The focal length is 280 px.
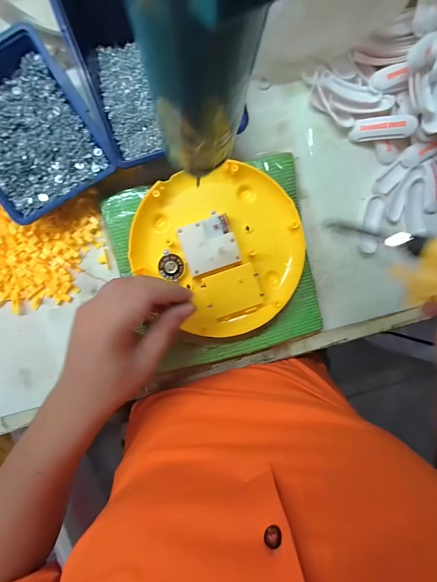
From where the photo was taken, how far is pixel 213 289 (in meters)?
0.304

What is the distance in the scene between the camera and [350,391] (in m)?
1.079

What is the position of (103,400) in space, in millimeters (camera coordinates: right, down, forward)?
(-89, 84, 214)

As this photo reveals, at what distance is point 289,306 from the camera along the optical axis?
0.341 metres

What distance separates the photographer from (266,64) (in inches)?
12.36

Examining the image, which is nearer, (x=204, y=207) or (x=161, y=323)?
(x=161, y=323)

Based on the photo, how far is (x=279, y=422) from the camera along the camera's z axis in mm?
256

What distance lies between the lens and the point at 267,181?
0.975 ft

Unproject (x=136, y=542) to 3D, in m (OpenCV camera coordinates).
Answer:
(-0.054, 0.166, 0.184)

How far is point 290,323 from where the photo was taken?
1.122ft

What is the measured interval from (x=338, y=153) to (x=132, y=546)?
0.424m

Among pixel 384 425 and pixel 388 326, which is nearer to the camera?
pixel 388 326

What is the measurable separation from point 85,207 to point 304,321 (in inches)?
11.45

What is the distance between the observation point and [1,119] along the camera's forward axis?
272 mm

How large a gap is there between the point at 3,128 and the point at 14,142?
0.61 inches

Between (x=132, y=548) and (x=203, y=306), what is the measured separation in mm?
199

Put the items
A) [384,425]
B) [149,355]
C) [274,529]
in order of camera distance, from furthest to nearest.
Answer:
[384,425], [149,355], [274,529]

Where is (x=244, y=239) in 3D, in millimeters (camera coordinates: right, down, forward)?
(30, -60, 320)

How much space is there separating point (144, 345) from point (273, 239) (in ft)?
0.601

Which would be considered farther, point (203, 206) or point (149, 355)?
point (203, 206)

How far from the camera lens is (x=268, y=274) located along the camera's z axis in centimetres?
32.7

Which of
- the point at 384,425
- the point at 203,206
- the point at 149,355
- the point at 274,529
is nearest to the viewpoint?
the point at 274,529

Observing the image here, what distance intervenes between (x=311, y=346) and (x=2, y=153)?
0.402 metres
